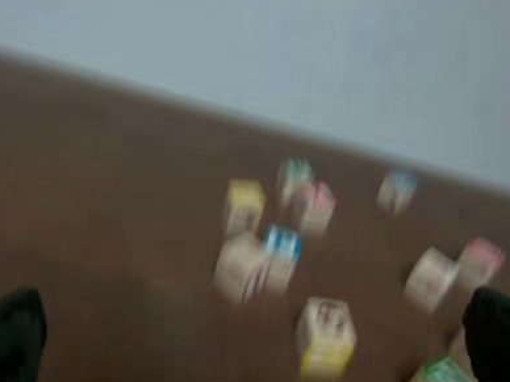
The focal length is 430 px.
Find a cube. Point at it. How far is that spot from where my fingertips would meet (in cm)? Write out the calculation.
Where the fingertips would meet: at (247, 313), depth ≈ 9.5 cm
Cube: at (325, 336), depth ≈ 27.7 cm
Ahead = object depth − fingertip depth = 27.7 − 9.5 = 18.2 cm
Right of the fingertips ≈ 4.9 cm
Down from the fingertips ≈ 8.0 cm
Distance = √(ahead² + right² + down²) = √(18.2² + 4.9² + 8.0²) = 20.5 cm
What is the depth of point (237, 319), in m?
0.31
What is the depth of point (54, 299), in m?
0.29
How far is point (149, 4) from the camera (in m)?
0.56
